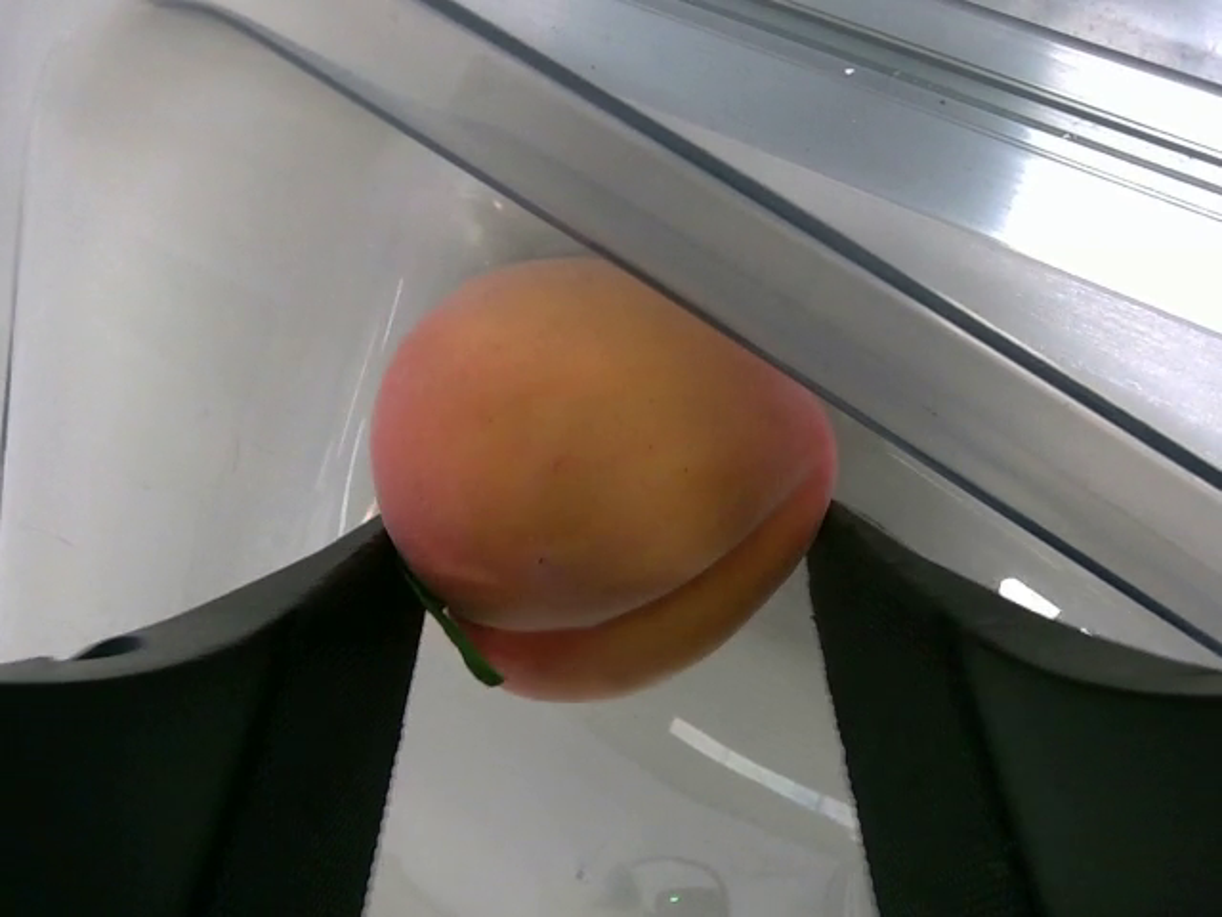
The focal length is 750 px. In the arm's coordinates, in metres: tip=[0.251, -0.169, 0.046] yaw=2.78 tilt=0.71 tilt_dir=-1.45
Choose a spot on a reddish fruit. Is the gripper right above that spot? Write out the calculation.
Reddish fruit: pixel (594, 480)
Where the gripper would land: (613, 547)
Gap right in the picture ≈ 0.011 m, ignoring height (the point only appears left of the landing spot because of the viewpoint)
Gap up in the picture ≈ 0.024 m
Picture right, in the arm's axes = (cos(yaw), sin(yaw)) = (cos(2.78), sin(2.78)) = (-0.935, 0.354)
Picture up, in the arm's axes = (-sin(yaw), cos(yaw)) = (-0.354, -0.935)
Move = gap right · picture right + gap up · picture up = 0.011 · (-0.935, 0.354) + 0.024 · (-0.354, -0.935) = (-0.019, -0.019) m
Target = tip + move = (0.251, -0.169) + (-0.019, -0.019) = (0.232, -0.188) m
Length of the move = √((-0.019)² + (-0.019)²) = 0.027 m
Lined up (within 0.02 m)? 0.027 ≥ 0.02, so no
